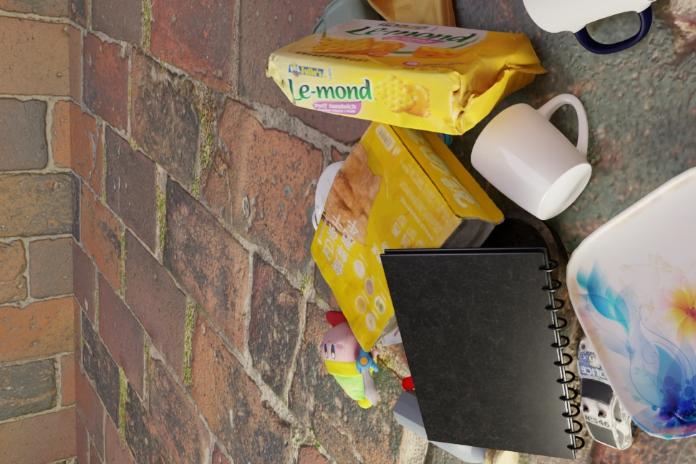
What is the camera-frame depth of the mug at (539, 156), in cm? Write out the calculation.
Opposite edges: (552, 98), (551, 218)
Actual span across the line of sight ≈ 11.4 cm
Apparent span = sqrt((552 - 551)^2 + (218 - 98)^2) = 120 px
Focal length ≈ 660 px
Depth = focal length * actual span / apparent span = 660 * 11.4 / 120 = 62.7 cm
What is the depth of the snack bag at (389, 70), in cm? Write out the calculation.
Opposite edges: (269, 56), (533, 81)
Actual span across the line of sight ≈ 26.5 cm
Apparent span = sqrt((533 - 269)^2 + (81 - 56)^2) = 265 px
Depth = focal length * actual span / apparent span = 660 * 26.5 / 265 = 66.0 cm
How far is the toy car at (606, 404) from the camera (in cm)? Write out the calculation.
Opposite edges: (578, 345), (631, 444)
Actual span across the line of sight ≈ 10.3 cm
Apparent span = sqrt((631 - 578)^2 + (444 - 345)^2) = 112 px
Depth = focal length * actual span / apparent span = 660 * 10.3 / 112 = 60.7 cm
